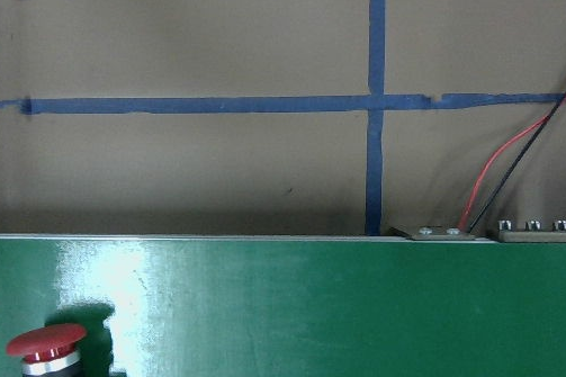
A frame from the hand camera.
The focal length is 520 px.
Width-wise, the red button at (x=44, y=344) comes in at 0.019 meters.
